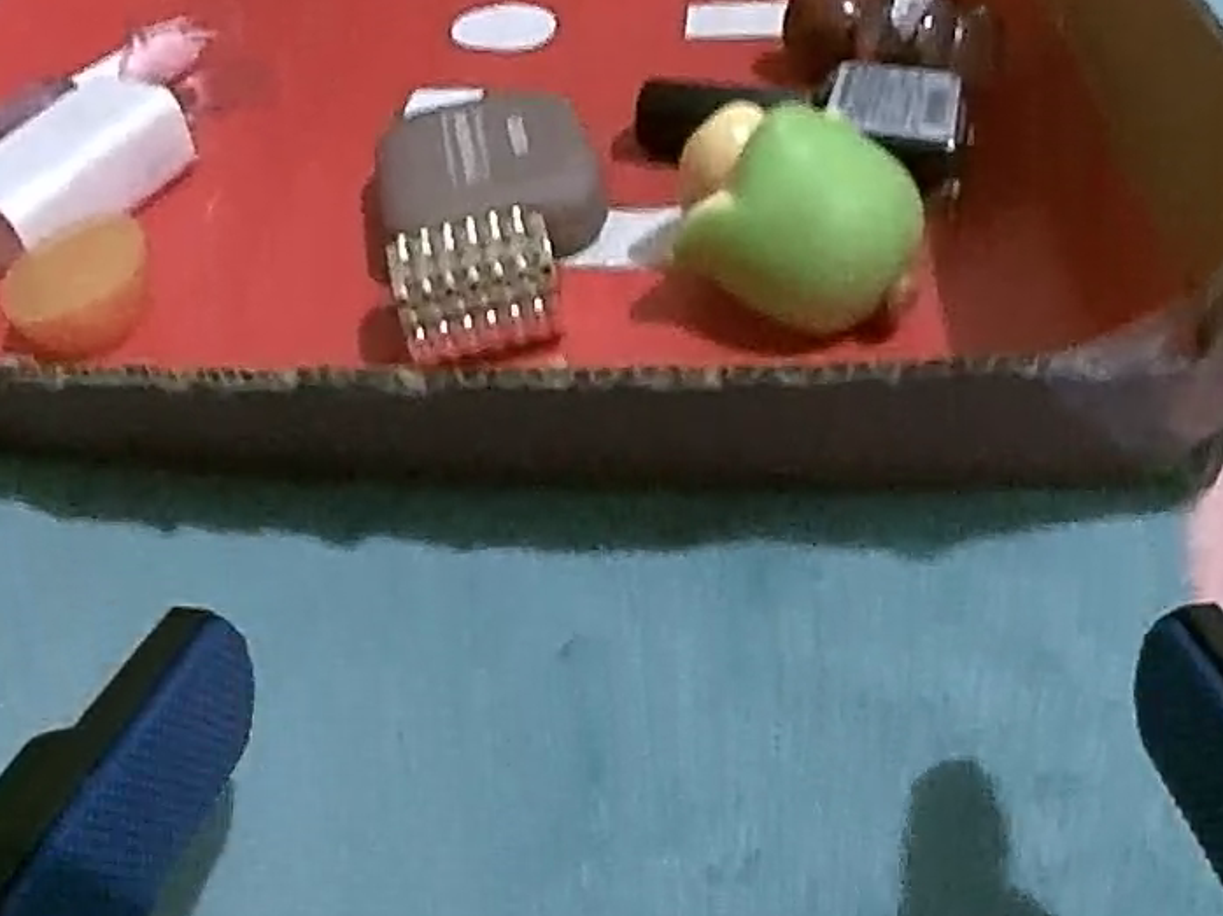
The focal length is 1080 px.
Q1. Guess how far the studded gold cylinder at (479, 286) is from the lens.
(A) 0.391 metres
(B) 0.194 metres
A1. B

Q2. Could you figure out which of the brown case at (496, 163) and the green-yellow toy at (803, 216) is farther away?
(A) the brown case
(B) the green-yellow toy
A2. A

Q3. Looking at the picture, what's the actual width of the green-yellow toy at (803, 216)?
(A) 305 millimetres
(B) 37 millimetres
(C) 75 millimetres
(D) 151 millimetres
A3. B

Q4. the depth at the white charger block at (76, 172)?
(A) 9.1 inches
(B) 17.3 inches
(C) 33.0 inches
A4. A

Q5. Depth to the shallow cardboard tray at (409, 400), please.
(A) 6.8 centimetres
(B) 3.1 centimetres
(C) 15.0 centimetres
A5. C

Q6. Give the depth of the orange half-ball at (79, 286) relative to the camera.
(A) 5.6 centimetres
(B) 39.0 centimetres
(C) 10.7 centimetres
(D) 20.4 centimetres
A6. D

